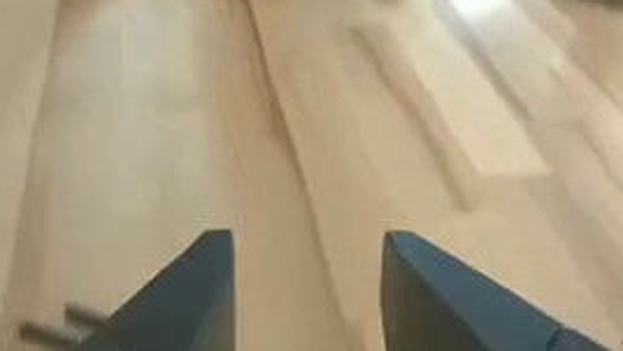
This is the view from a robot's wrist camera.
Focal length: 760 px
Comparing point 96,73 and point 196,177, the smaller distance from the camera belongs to point 196,177.
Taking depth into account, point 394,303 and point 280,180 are 286 millimeters apart.
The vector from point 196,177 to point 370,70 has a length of 156 millimeters.
